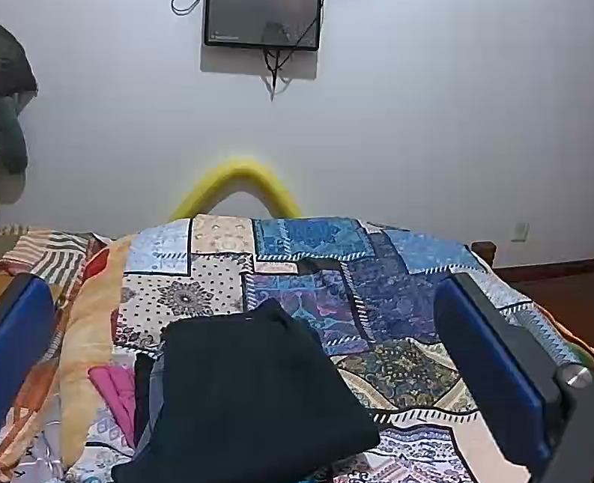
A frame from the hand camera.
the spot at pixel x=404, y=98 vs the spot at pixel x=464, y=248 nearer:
The spot at pixel x=464, y=248.
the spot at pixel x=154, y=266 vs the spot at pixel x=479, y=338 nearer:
The spot at pixel x=479, y=338.
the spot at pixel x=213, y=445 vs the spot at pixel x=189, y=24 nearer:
The spot at pixel x=213, y=445.
